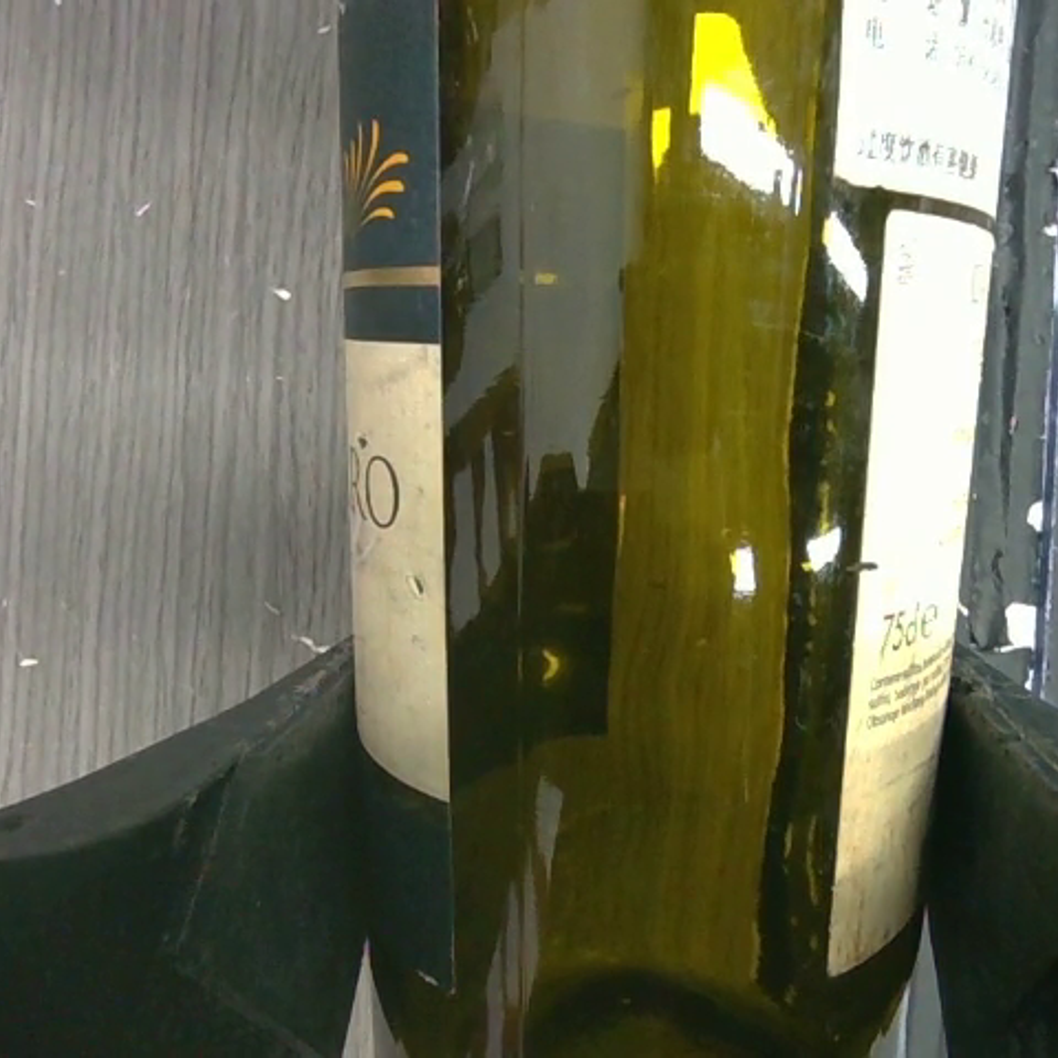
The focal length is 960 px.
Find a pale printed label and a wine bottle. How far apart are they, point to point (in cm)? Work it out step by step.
Pale printed label: pixel (937, 252), depth: about 8.8 cm
Wine bottle: pixel (671, 186), depth: about 8.1 cm
Gap in the image plane: about 2.5 cm
Depth gap = 8.8 - 8.1 = 0.7 cm
Total distance = sqrt(gap in the image plane^2 + depth gap^2) = sqrt(2.5^2 + 0.7^2) = 2.6 cm
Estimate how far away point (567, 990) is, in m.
0.09
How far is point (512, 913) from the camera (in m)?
0.09
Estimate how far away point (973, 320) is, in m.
0.10
